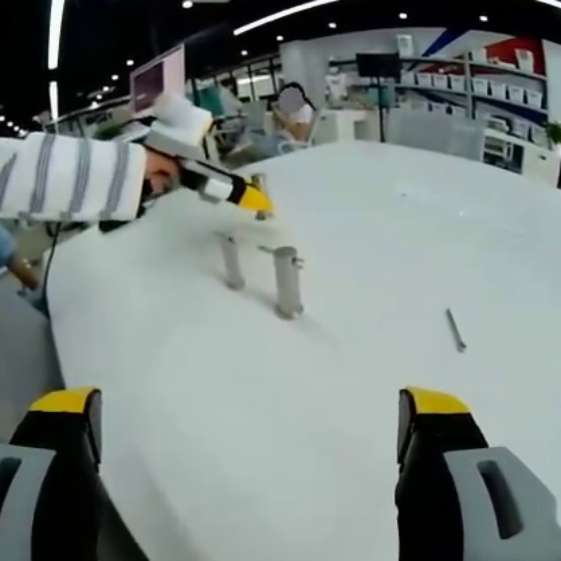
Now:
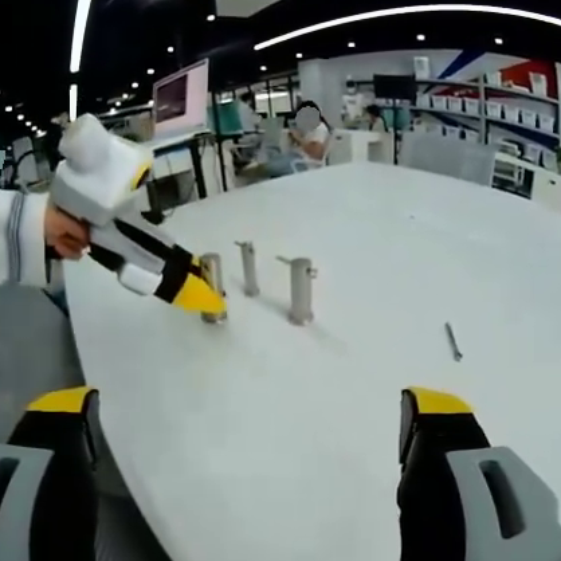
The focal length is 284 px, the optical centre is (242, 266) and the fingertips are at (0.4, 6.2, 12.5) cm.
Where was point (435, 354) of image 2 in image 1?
[436, 344]
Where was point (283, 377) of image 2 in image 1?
[273, 378]
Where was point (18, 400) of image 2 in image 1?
[7, 407]
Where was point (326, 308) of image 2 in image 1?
[315, 298]
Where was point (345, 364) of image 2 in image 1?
[338, 360]
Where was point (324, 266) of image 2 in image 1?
[310, 254]
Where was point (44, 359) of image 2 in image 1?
[26, 366]
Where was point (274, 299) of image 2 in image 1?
[260, 292]
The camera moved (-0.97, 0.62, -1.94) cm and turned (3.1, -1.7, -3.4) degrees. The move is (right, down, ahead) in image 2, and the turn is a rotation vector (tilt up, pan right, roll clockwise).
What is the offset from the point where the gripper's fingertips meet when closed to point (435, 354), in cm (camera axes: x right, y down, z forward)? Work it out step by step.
Match in image 1: (436, 344)
Lens distortion: too large to triangulate
Estimated depth ~ 20.1 cm
Right of the camera ~ 17.2 cm
Down from the camera ~ 7.8 cm
Offset = (right, down, depth) - fingertips = (17.2, 7.8, 20.1) - (0.4, 6.2, 12.5) = (16.8, 1.6, 7.6) cm
Would closing now pinch that exact spot? no
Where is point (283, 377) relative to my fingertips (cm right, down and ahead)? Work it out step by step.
Match in image 1: (273, 378)
Lens distortion: too large to triangulate
Estimated depth ~ 21.5 cm
Right of the camera ~ 3.4 cm
Down from the camera ~ 9.0 cm
Offset = (right, down, depth) - fingertips = (3.4, 9.0, 21.5) - (0.4, 6.2, 12.5) = (3.0, 2.8, 9.0) cm
Would closing now pinch that exact spot? no
